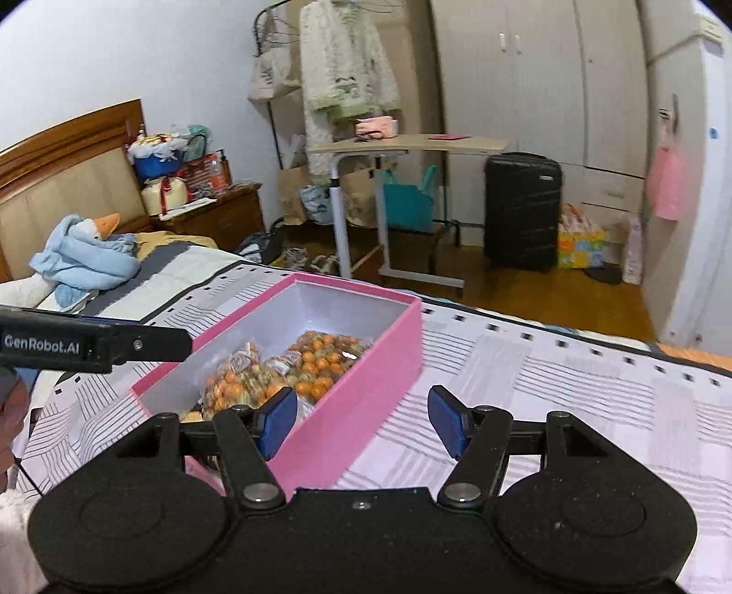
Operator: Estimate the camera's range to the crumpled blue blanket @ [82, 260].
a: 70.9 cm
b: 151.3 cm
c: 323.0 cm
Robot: a: 70.9 cm
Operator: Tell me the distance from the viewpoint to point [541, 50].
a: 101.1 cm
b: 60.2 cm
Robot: a: 101.1 cm
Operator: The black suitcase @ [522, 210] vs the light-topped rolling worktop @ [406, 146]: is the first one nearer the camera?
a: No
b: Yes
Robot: a: No
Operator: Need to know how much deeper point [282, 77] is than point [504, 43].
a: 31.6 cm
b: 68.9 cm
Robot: a: 31.6 cm
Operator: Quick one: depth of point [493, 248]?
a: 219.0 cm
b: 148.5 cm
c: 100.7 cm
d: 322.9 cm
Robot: b: 148.5 cm
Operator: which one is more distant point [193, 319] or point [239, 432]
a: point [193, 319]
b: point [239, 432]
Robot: a: point [193, 319]
